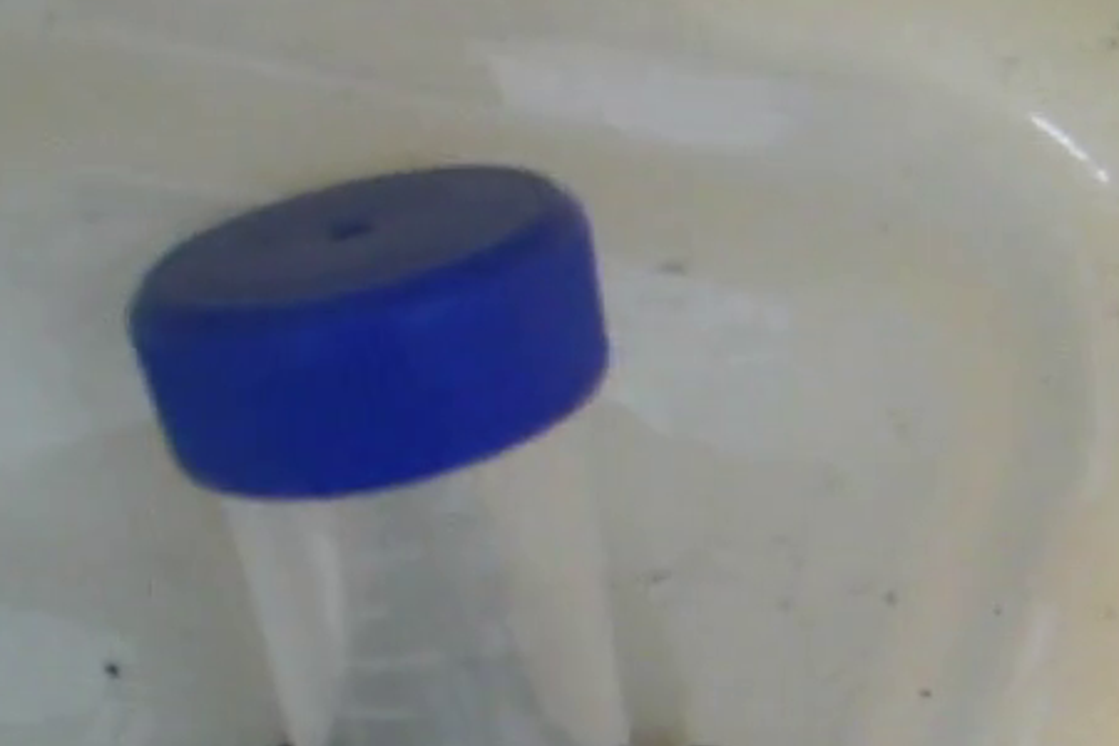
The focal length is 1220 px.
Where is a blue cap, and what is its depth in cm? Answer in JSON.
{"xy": [371, 329], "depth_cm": 7.8}
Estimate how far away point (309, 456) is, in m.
0.082
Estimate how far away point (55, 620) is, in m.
0.114
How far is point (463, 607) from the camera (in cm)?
9.7
